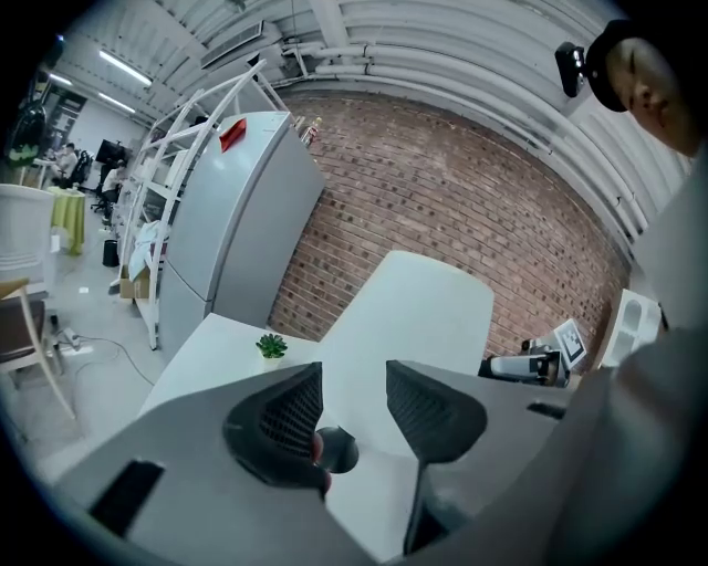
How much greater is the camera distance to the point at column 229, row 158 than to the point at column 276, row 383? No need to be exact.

45 centimeters

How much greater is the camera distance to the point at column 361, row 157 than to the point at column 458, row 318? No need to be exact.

91 centimeters

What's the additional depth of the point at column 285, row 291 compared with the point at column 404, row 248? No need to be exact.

16 centimeters

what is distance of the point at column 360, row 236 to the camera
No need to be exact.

107 centimeters

